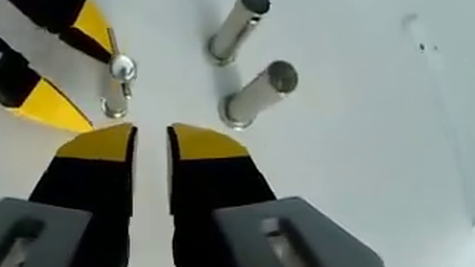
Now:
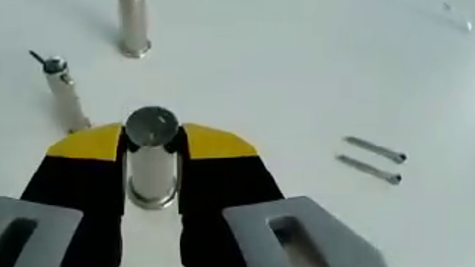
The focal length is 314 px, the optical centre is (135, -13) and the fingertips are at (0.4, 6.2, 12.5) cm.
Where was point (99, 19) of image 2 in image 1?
[206, 6]
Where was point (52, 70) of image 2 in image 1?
[115, 75]
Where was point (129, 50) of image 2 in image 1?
[214, 54]
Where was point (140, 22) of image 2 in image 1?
[241, 45]
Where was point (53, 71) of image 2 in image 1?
[116, 76]
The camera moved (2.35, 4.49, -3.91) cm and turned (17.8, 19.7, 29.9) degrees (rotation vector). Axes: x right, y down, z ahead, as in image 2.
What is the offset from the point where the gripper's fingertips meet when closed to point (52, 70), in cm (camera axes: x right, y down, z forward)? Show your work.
Match in image 1: (115, 75)
Lens distortion: small
Without the rotation = (115, 75) rotated by (-17.8, -19.7, -29.9) degrees = (81, 230)
Shift in y = 230 − 70 = 160 px
Pixels from centre = 230 − (-13) = 243 px
Depth = (focal length × move down − pixels from centre × move ahead) ÷ shift = (314 × 4.49 − 243 × (-3.91)) ÷ 160 = (1409.86 − (-950.13)) ÷ 160 = 2359.99 ÷ 160 = 14.7 cm
Right of the camera ≈ -4.1 cm
Down from the camera ≈ 4.1 cm
Offset = (right, down, depth) − fingertips = (-4.1, 4.1, 14.7) − (0.4, 6.2, 12.5) = (-4.5, -2.1, 2.2) cm
Would closing now pinch that exact spot? no
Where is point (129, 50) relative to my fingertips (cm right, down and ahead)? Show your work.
Match in image 1: (214, 54)
Lens distortion: small
Without the rotation = (214, 54) rotated by (-17.8, -19.7, -29.9) degrees = (161, 132)
Shift in y = 132 − 50 = 82 px
Pixels from centre = 132 − (-13) = 145 px
Depth = (focal length × move down − pixels from centre × move ahead) ÷ shift = (314 × 4.49 − 145 × (-3.91)) ÷ 82 = (1409.86 − (-566.95)) ÷ 82 = 1976.81 ÷ 82 = 24.1 cm
Right of the camera = (x − centre x) × depth ÷ focal length = (129 − 135) × 24.1 ÷ 314 = -0.5 cm
Down from the camera = (y − centre y) × depth ÷ focal length = (50 − (-13)) × 24.1 ÷ 314 = 4.8 cm
Offset = (right, down, depth) − fingertips = (-0.5, 4.8, 24.1) − (0.4, 6.2, 12.5) = (-0.9, -1.4, 11.6) cm
Would closing now pinch that exact spot? no
